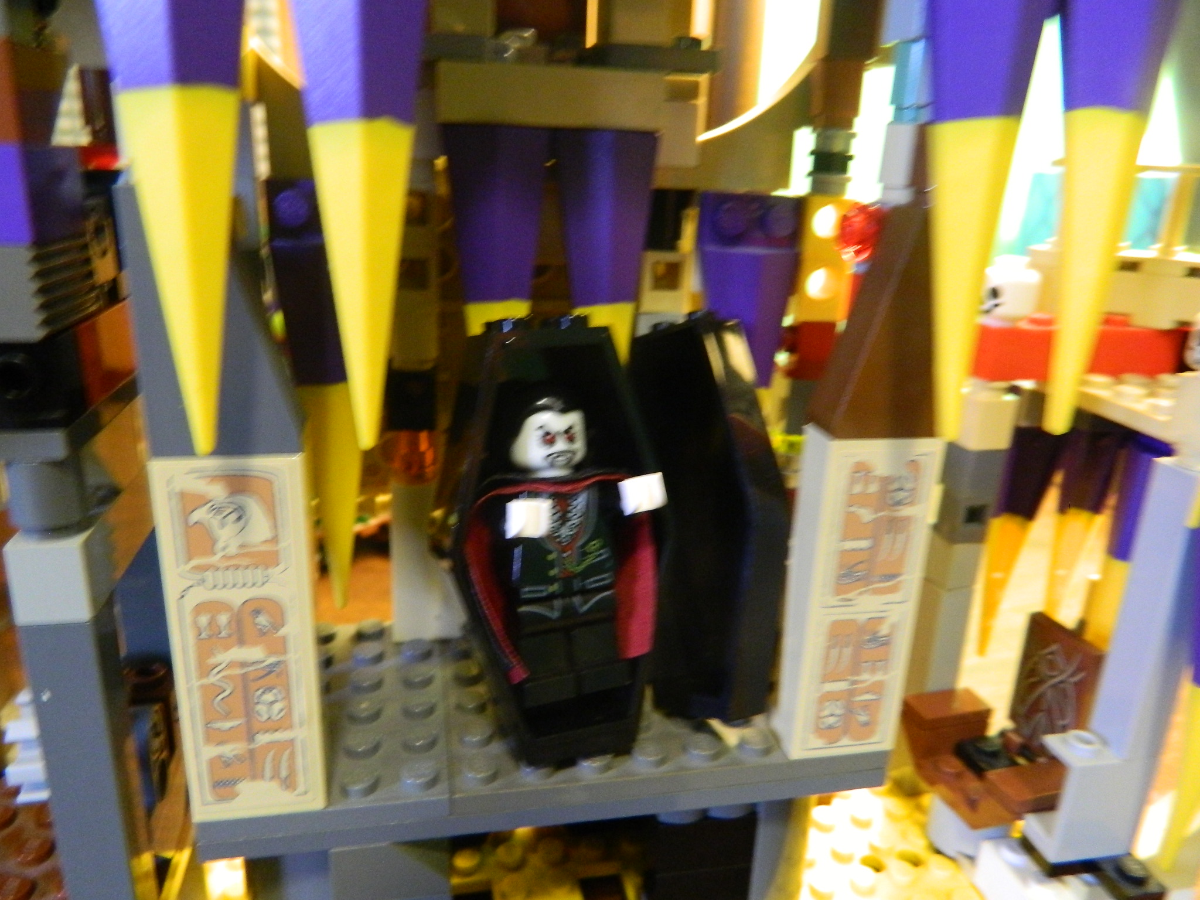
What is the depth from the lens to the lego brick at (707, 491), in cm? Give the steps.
Edges: (702, 312), (733, 721)
Actual size parallel to the image plane ≈ 6.2 cm
Size in the image = √((733 - 702)² + (721 - 312)²) = 410 px
Focal length ≈ 870 px
Depth = focal length · actual size / size in the image = 870 · 6.2 / 410 = 13.2 cm
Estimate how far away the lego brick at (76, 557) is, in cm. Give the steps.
Edges: (7, 582), (149, 529)
Actual size parallel to the image plane ≈ 2.0 cm
Size in the image = √((149 - 7)² + (582 - 529)²) = 152 px
Depth = focal length · actual size / size in the image = 870 · 2.0 / 152 = 11.4 cm
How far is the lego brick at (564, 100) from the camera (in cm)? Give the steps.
Edges: (434, 91), (666, 100)
Actual size parallel to the image plane ≈ 3.3 cm
Size in the image = √((666 - 434)² + (100 - 91)²) = 232 px
Depth = focal length · actual size / size in the image = 870 · 3.3 / 232 = 12.4 cm
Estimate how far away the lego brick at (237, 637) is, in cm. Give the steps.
Edges: (225, 457), (262, 814)
Actual size parallel to the image plane ≈ 4.4 cm
Size in the image = √((262 - 225)² + (814 - 457)²) = 359 px
Depth = focal length · actual size / size in the image = 870 · 4.4 / 359 = 10.7 cm
